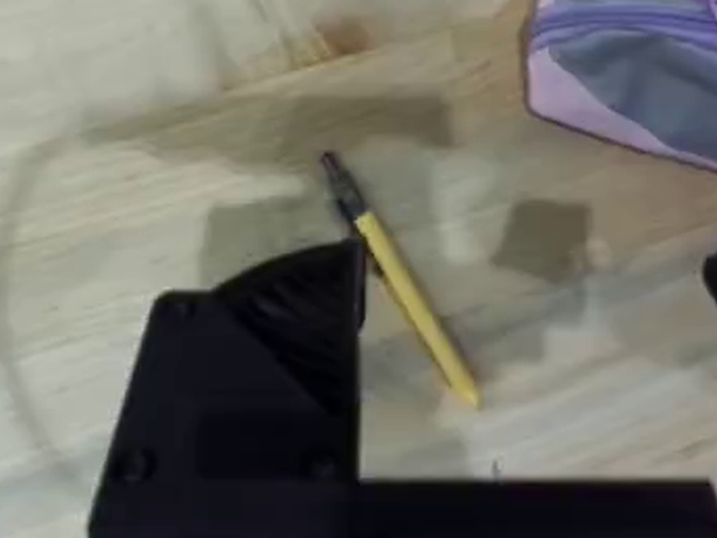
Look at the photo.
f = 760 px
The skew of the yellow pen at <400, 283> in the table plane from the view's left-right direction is 59°.
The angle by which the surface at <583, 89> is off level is 69°.
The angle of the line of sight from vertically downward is 9°.
